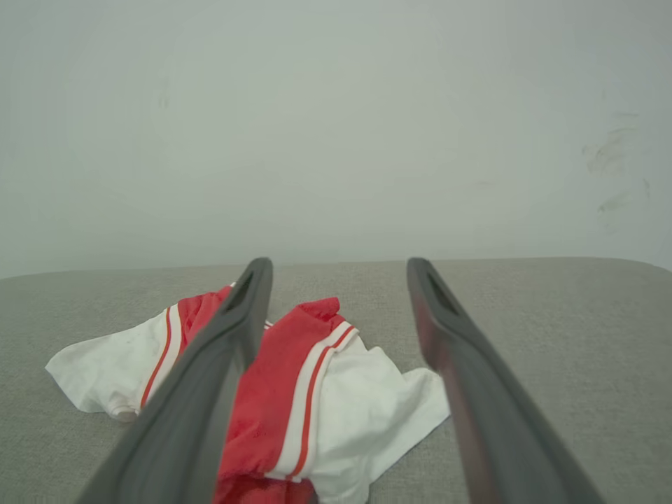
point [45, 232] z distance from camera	29.4 inches
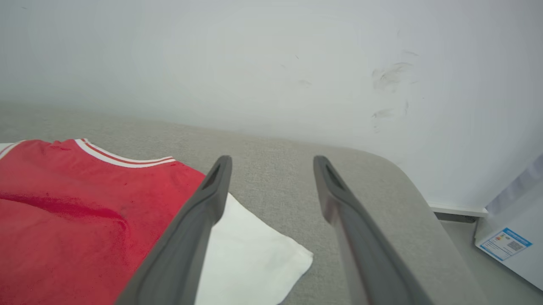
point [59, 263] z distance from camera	6.1 inches
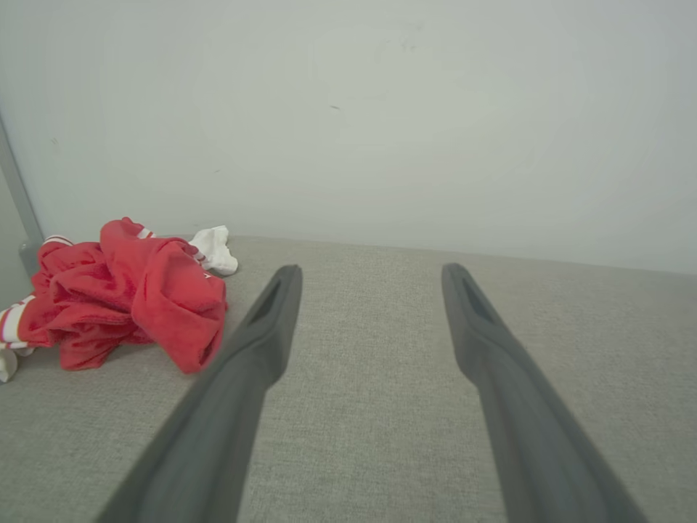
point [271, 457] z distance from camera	8.7 inches
